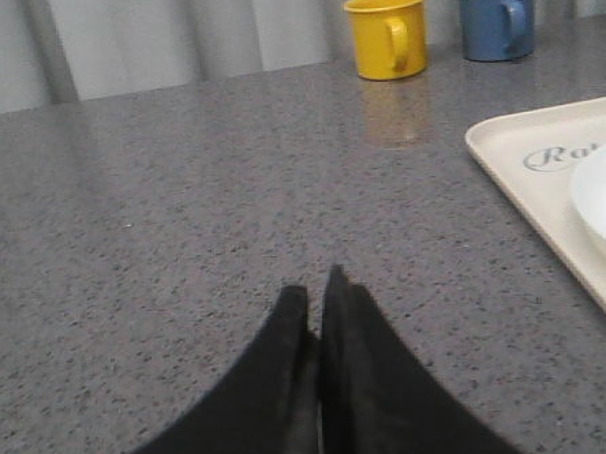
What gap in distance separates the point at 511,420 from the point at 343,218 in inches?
6.81

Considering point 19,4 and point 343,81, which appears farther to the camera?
point 19,4

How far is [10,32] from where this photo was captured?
677 millimetres

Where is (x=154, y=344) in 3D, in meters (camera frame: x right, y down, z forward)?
(-0.066, 0.052, 0.309)

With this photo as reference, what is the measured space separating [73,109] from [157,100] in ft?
0.30

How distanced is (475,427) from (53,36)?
713mm

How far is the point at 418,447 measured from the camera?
0.07m

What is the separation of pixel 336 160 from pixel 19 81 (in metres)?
0.41

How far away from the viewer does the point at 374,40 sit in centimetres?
59.3

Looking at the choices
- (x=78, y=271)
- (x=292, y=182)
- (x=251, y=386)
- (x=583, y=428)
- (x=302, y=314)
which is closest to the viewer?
(x=251, y=386)

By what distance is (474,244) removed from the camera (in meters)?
0.34

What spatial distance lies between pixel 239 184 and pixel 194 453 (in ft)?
1.28

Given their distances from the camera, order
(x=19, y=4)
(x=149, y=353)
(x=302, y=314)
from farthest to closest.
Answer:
(x=19, y=4), (x=149, y=353), (x=302, y=314)

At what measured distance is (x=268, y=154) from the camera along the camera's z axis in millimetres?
496

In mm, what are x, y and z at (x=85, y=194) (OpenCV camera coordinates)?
(-155, -24, 483)

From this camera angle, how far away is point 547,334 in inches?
10.63

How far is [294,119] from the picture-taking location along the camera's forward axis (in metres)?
0.56

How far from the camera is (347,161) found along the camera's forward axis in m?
0.46

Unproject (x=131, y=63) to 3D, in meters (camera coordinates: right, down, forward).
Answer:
(-0.179, -0.171, 0.698)

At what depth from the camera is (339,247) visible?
1.175 ft

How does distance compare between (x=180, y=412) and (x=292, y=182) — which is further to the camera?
(x=292, y=182)

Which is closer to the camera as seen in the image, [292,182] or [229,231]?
[229,231]

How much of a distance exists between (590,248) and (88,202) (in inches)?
12.79
